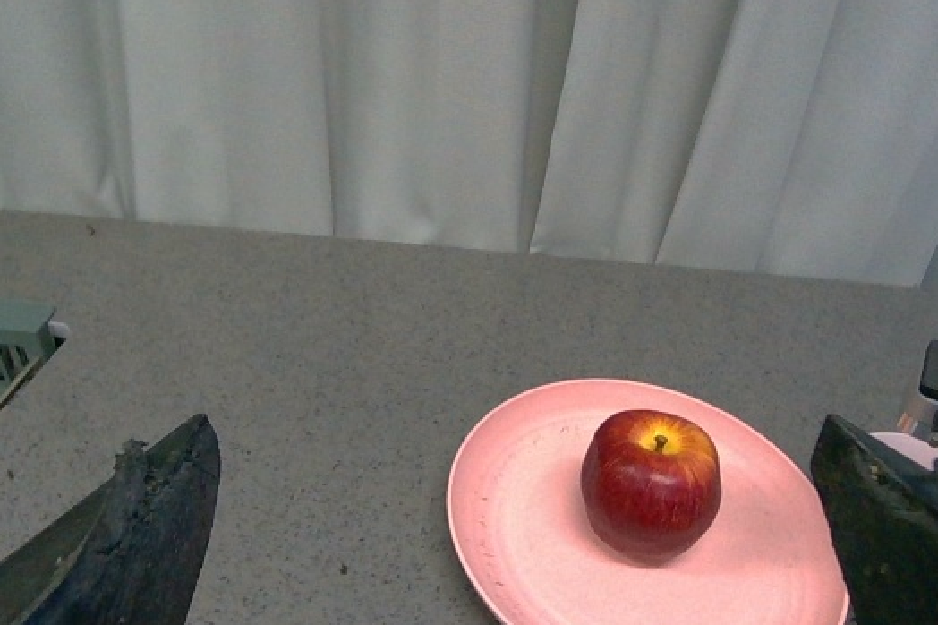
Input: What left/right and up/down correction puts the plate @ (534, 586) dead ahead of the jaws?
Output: right by 1.6 in; down by 10.4 in
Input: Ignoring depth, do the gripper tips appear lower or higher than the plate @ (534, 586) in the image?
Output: higher
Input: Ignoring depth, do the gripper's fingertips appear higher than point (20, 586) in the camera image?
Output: yes
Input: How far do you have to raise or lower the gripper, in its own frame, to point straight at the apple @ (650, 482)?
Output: down by 7.9 in
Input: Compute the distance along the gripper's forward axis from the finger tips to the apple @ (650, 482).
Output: 7.8 in
